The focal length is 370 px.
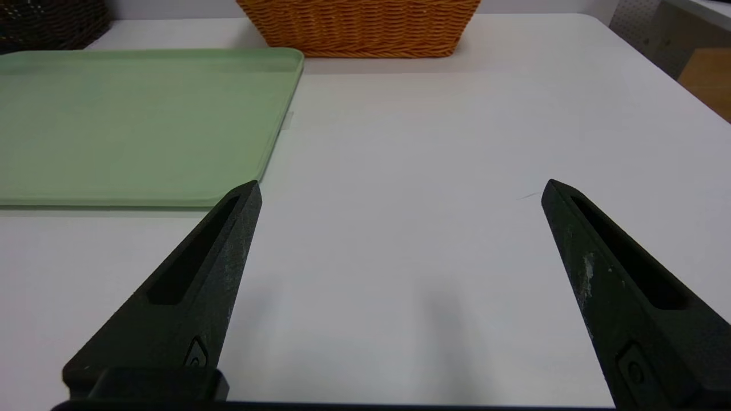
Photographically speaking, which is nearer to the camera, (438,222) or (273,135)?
(438,222)

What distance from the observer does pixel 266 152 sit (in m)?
0.308

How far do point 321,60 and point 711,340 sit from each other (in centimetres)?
44.6

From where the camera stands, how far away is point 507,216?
0.831 ft

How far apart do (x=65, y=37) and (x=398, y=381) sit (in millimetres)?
573

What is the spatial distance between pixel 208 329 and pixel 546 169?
27.7 centimetres

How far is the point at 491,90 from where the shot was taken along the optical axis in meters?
0.382

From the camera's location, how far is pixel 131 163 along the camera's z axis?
303 millimetres

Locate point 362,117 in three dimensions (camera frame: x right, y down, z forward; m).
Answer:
(-0.005, -0.086, 0.350)

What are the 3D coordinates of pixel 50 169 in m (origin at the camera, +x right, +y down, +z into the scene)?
(-0.260, -0.031, 0.300)

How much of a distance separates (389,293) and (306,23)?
330mm

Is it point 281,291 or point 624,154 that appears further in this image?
point 624,154

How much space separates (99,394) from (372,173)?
24.5 centimetres

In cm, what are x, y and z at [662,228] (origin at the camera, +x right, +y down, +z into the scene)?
(19.4, 1.3, 24.2)

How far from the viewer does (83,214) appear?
0.265m

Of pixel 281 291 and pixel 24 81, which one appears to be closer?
pixel 281 291

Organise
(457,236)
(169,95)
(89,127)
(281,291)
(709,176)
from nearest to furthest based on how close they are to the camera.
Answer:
(281,291), (457,236), (709,176), (89,127), (169,95)

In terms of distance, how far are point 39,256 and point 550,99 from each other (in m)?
0.439

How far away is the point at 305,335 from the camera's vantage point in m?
0.195

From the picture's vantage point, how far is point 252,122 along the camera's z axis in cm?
34.4

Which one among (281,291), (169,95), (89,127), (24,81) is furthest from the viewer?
(24,81)

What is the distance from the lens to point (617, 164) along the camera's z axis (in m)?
0.291

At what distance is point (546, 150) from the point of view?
1.006ft
